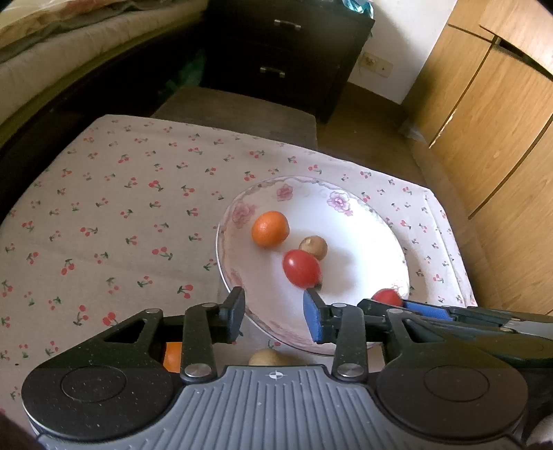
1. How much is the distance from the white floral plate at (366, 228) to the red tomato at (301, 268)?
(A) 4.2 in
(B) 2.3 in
A
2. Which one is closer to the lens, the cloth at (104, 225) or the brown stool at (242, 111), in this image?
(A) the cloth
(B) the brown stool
A
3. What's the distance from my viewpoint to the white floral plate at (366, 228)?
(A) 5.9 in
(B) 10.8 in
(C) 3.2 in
B
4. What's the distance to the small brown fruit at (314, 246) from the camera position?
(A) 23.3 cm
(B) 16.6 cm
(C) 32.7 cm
A
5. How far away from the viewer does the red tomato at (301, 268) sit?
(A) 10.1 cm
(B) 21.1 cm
B
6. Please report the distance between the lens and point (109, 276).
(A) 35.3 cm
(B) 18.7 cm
B
